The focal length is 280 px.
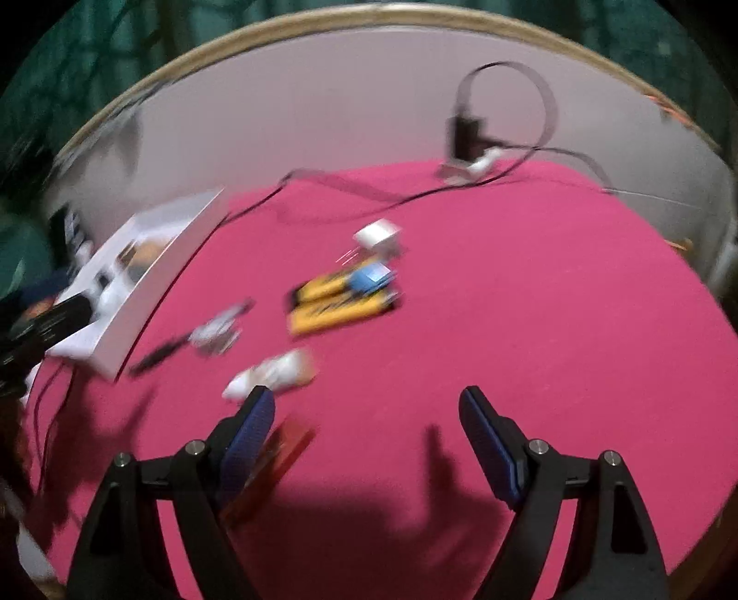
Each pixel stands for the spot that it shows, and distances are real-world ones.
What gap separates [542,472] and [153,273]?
0.34 metres

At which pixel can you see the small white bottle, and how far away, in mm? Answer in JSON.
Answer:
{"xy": [272, 371], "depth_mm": 165}

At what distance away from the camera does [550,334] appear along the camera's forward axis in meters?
0.18

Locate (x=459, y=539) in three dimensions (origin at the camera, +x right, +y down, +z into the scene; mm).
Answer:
(47, 115, 103)

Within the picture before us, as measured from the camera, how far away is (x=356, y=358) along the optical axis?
0.19 metres

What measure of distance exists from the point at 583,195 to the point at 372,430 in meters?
0.45

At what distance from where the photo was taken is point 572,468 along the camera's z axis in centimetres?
6.1

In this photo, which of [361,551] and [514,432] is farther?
[361,551]

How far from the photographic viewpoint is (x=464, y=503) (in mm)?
117

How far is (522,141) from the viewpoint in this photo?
40.1 cm

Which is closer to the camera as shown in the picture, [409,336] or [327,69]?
[409,336]

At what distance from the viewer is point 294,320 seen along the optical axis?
0.20 meters

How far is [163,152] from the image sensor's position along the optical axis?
34.4 centimetres

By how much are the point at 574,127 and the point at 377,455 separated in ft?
2.14

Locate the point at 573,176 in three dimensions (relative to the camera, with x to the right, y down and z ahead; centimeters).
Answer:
(37.6, -24.7, 37.1)

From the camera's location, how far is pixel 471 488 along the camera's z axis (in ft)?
0.40

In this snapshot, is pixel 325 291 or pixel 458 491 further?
pixel 325 291

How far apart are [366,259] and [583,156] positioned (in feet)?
1.89
